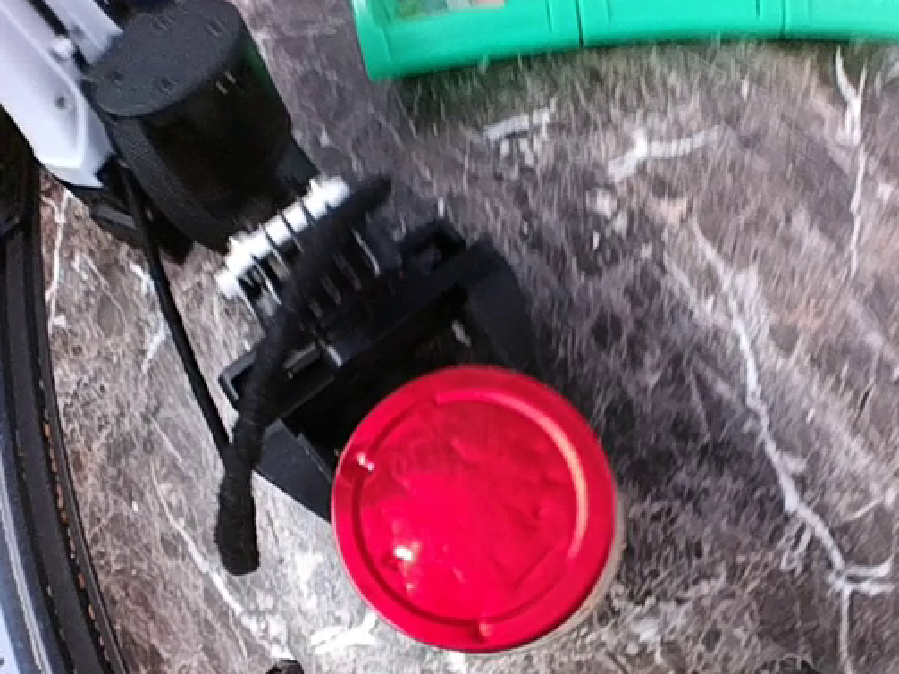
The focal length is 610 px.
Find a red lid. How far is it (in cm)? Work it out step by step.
Location: (476, 496)
Edge pixels: (422, 377), (528, 643)
Span in the image = sqrt((528 - 422)^2 + (643 - 377)^2) = 286 px
True span ≈ 6.3 cm
Distance = focal length * true span / span in the image = 610 * 6.3 / 286 = 13.4 cm
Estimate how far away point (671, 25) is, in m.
0.298
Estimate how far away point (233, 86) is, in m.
0.165
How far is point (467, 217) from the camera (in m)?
0.300
